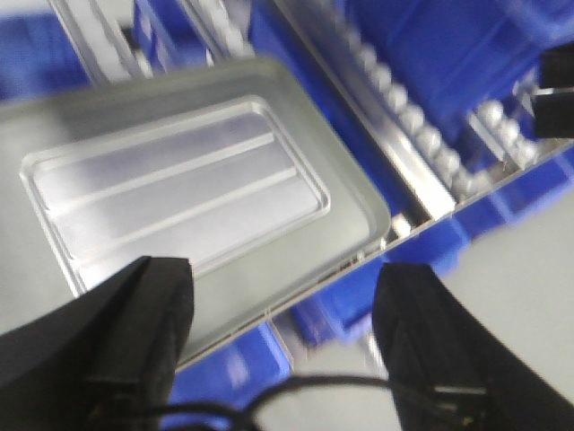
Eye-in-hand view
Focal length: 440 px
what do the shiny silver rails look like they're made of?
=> metal, by the look of it
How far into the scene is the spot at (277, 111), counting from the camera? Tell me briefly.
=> 0.484 m, roughly.
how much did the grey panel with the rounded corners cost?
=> can't tell from the photo
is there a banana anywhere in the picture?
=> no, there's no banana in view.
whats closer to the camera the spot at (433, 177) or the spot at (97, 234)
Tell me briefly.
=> Pretty sure it's the spot at (97, 234).
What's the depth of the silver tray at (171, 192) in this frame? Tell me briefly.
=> 0.396 m from the camera.
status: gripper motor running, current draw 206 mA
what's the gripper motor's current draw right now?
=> 206 mA
